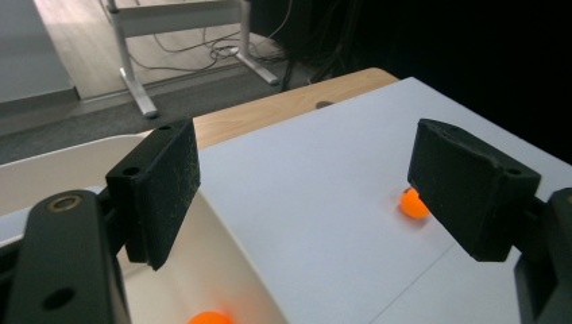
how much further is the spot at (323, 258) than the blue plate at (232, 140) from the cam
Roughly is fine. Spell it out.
No blue plate visible
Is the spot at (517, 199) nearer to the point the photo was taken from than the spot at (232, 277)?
Yes
